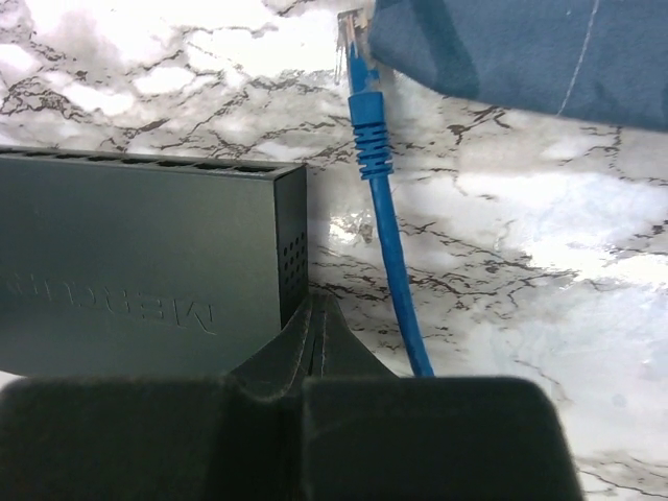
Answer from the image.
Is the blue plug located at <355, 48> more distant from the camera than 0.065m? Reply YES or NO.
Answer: YES
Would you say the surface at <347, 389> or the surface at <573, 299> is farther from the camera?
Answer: Given the surface at <347, 389> and the surface at <573, 299>, the farther one from the lens is the surface at <573, 299>.
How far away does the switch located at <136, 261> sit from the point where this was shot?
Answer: The switch located at <136, 261> is at a depth of 0.137m.
